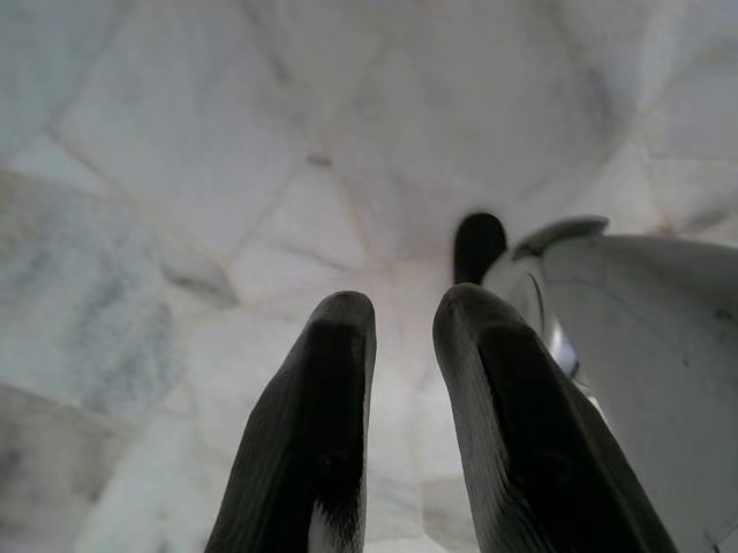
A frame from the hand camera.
Question: Which is at a greater distance from the camera, the pale floor at pixel [173, 139] or the surface at [582, 296]?
Answer: The pale floor at pixel [173, 139].

Question: What is the depth value of the surface at [499, 23]?
Answer: Around 60.3 centimeters.

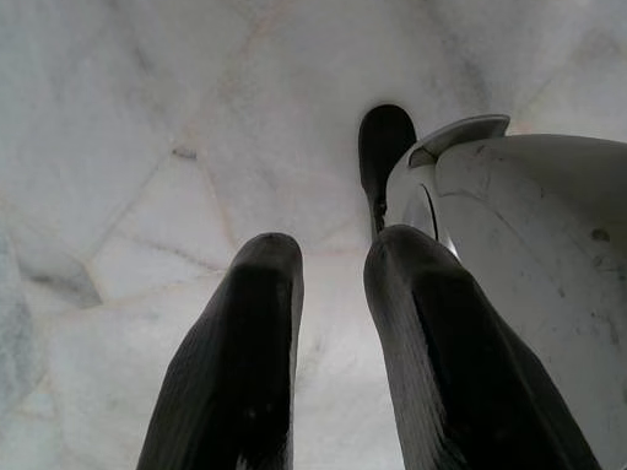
Question: Which is at a greater distance from the camera, the surface at [406, 21] or the surface at [11, 320]?
Answer: The surface at [11, 320].

Question: What is the depth value of the floor at pixel [87, 107]?
Answer: Around 62.4 centimeters.

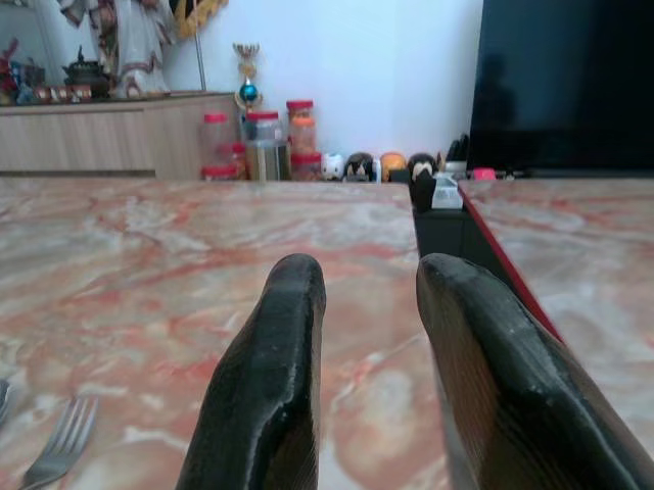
Question: Which is at a greater distance from the camera, the fork at pixel [55, 445] or the surface at [233, 241]?
Answer: The surface at [233, 241].

Question: What is the depth value of the surface at [358, 162]?
Answer: Around 149.3 centimeters.

